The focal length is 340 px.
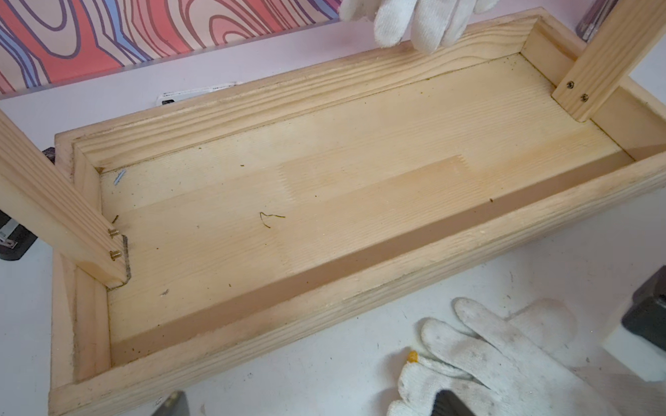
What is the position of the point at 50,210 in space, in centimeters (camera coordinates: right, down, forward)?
(-17.4, 0.2, 19.4)

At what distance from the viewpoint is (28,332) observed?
25.6cm

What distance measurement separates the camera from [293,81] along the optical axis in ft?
1.158

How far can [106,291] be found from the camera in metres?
0.269

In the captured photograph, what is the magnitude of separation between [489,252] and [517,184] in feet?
0.351

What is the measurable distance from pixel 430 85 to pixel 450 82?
26 mm

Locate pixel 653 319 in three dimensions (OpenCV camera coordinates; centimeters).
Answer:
(15.5, 5.1, 17.2)

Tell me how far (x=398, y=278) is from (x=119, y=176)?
291mm

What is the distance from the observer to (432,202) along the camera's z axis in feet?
1.118

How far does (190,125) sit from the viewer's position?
338 mm

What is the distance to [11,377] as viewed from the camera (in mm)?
238

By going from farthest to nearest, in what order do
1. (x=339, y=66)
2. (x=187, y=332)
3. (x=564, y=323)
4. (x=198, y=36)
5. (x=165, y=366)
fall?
(x=198, y=36) → (x=339, y=66) → (x=564, y=323) → (x=187, y=332) → (x=165, y=366)

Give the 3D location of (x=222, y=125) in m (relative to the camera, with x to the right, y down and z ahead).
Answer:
(-0.119, -0.082, 0.353)

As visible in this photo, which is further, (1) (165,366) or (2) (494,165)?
(2) (494,165)

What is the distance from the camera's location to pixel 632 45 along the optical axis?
1.119 feet

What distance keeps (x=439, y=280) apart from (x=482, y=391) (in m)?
0.083

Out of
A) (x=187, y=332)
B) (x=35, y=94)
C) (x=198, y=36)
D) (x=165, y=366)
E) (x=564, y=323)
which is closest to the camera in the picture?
(x=165, y=366)

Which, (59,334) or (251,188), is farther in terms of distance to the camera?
(251,188)

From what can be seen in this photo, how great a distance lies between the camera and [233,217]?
0.318m

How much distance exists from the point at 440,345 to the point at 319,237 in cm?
13.1

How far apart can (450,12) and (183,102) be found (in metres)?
0.264

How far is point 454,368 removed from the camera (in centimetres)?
26.2

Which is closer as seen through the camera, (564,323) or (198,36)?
(564,323)
